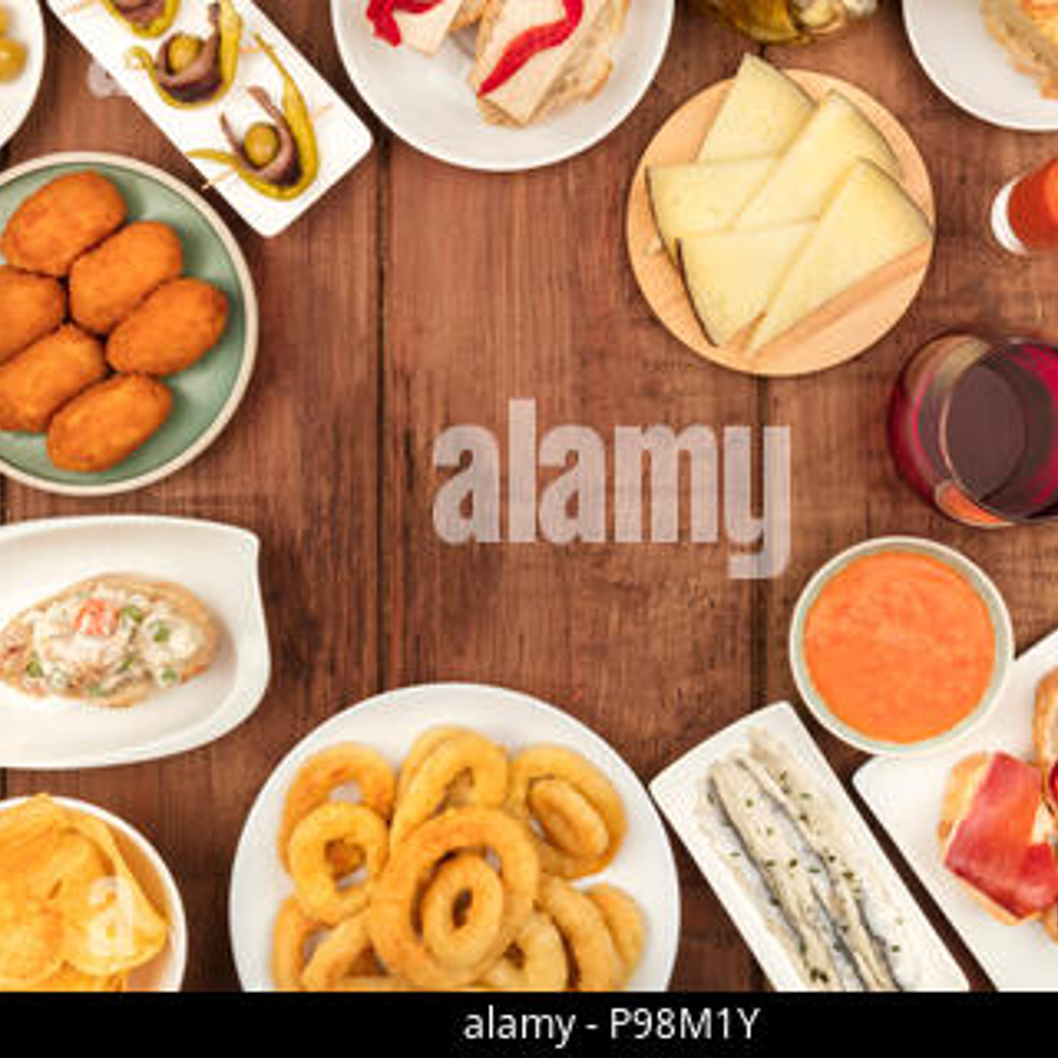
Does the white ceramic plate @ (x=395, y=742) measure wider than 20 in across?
No.
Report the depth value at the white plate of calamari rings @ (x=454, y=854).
Approximately 29.5 in.
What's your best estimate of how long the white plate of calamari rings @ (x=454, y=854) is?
Approximately 8.1 in.
